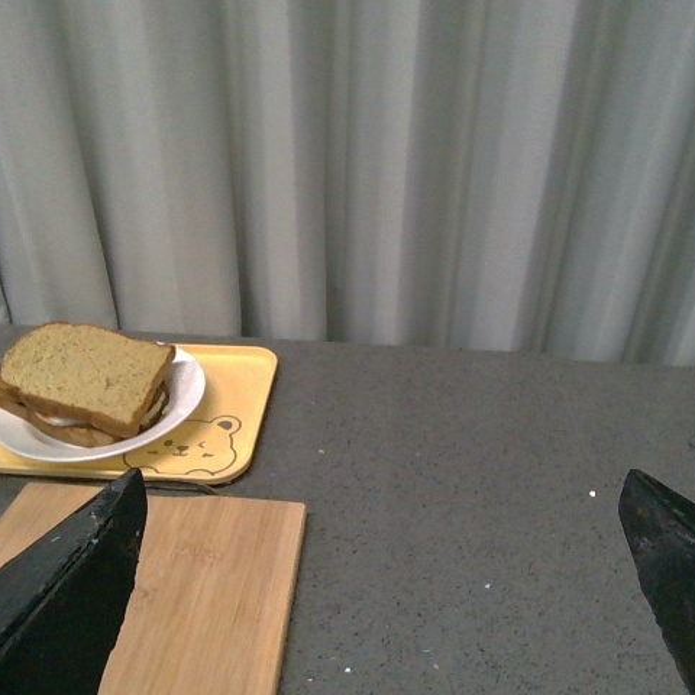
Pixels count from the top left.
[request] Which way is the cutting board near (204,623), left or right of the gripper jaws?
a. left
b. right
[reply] a
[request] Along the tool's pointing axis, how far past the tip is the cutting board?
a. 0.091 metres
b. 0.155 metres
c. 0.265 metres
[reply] b
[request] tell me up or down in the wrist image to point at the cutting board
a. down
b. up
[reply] a
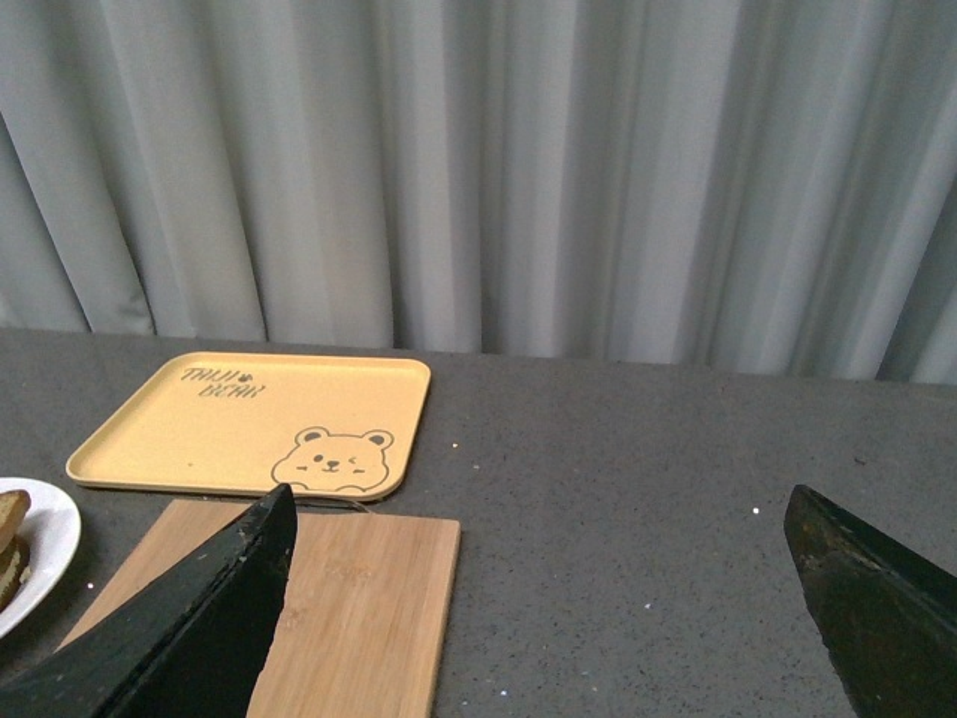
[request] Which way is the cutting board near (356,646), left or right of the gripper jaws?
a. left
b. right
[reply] a
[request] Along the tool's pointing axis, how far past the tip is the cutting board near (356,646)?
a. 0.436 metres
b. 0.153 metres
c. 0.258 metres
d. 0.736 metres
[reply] b
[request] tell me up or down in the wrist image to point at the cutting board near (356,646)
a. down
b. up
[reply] a
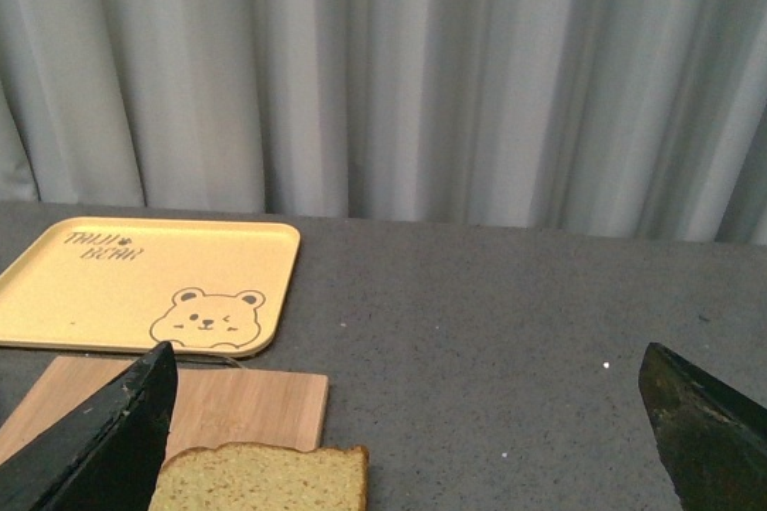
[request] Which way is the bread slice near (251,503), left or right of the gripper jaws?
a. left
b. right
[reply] a
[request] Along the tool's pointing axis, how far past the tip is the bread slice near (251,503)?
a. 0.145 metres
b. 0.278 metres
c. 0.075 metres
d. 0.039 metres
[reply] a
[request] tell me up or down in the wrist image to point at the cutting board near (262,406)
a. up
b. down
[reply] b
